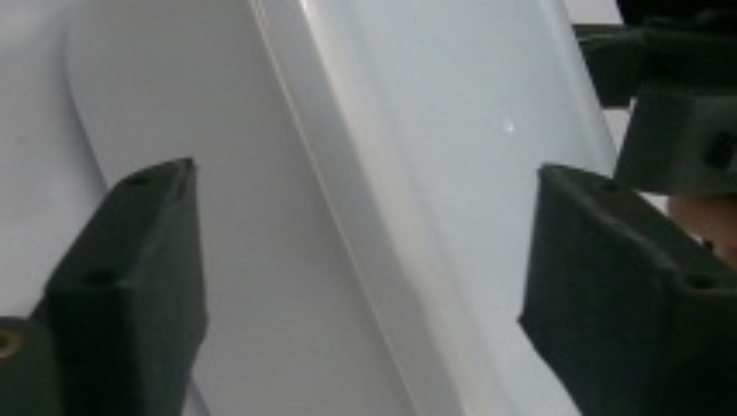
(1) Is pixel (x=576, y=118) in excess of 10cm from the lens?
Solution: yes
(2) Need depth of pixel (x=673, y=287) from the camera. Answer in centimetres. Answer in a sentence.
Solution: Pixel (x=673, y=287) appears at a camera distance of 7.6cm.
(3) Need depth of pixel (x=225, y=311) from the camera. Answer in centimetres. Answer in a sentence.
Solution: In camera coordinates, pixel (x=225, y=311) has a depth of 13.0cm.
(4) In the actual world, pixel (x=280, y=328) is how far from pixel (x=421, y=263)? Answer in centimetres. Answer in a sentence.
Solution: The vector from pixel (x=280, y=328) to pixel (x=421, y=263) has a length of 3.1cm.
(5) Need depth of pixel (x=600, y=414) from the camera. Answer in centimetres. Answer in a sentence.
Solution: Seen from the camera, pixel (x=600, y=414) lies at a depth of 8.9cm.
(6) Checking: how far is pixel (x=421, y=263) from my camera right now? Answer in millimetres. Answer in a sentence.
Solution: In camera coordinates, pixel (x=421, y=263) has a depth of 110mm.
